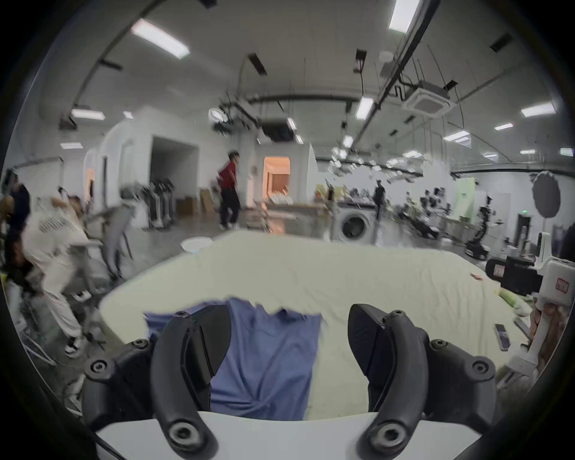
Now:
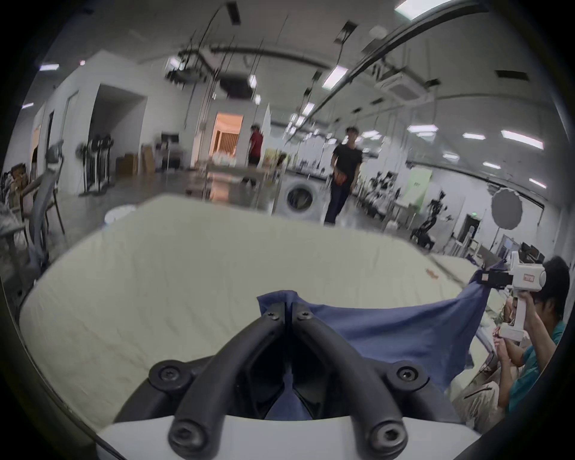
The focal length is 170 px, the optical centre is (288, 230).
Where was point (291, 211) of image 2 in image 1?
[347, 238]
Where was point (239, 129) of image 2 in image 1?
[288, 169]
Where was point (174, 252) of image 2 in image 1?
[259, 269]
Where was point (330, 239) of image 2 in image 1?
[382, 257]
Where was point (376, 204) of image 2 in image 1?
[429, 223]
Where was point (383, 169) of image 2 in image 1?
[430, 186]
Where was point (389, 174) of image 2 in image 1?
[436, 190]
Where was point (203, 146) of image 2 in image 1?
[256, 187]
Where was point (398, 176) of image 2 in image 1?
[445, 191]
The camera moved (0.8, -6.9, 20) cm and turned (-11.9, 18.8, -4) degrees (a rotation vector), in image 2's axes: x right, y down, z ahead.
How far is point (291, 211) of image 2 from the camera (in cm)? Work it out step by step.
In image 1: (347, 238)
Lens distortion: small
With the camera's turn undone = (347, 238) rotated by (11.9, -18.8, 4) degrees = (290, 205)
Parallax in y = 205 − 211 = -6 px, too small to triangulate
Estimated depth ≈ 234.2 cm
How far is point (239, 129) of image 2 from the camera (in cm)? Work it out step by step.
In image 1: (288, 169)
Lens distortion: too large to triangulate
Estimated depth ≈ 588.2 cm
